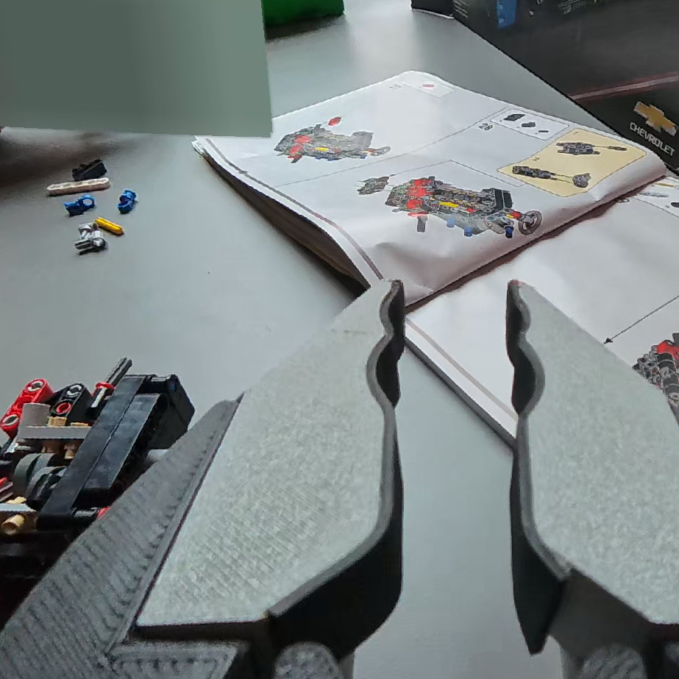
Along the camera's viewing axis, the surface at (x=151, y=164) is 45.1 cm out.
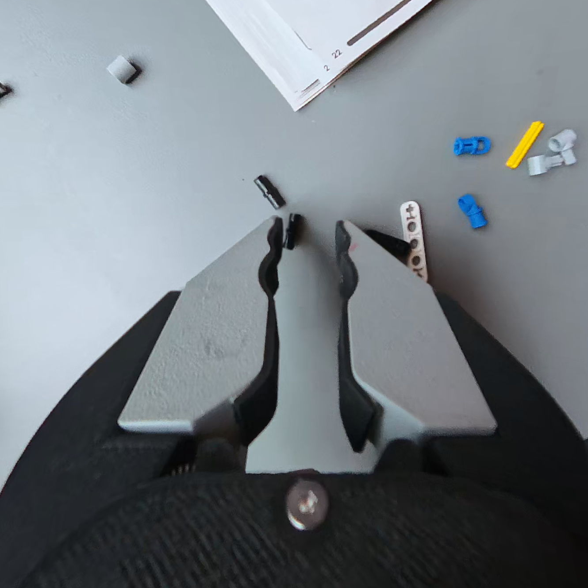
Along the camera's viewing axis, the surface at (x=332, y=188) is 15.6 cm out.
